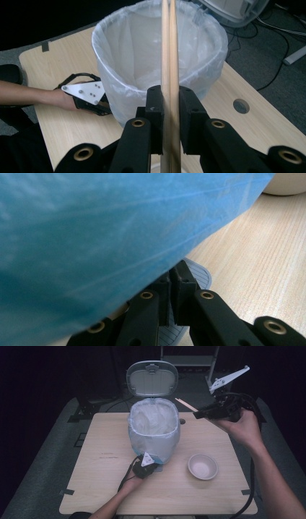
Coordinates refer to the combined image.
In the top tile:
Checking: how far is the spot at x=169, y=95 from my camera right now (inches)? 4.0 inches
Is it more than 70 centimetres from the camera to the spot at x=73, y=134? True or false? false
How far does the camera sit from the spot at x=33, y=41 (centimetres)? 118.4 centimetres
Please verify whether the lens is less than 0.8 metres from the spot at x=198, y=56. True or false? true
